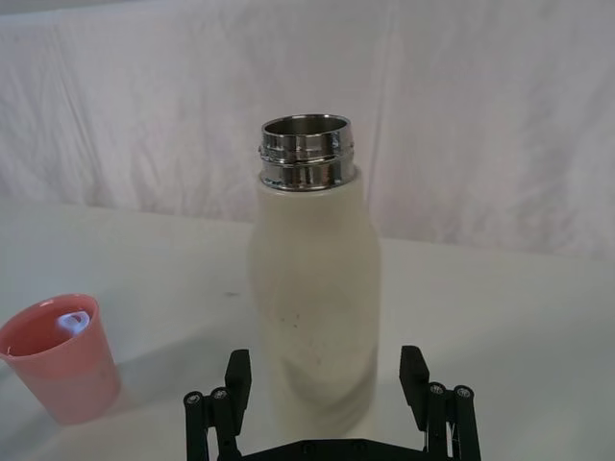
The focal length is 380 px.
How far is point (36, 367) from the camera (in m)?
0.251
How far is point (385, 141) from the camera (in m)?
0.512
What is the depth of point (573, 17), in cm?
39.4
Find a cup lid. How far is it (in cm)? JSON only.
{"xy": [59, 354], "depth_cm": 25.3}
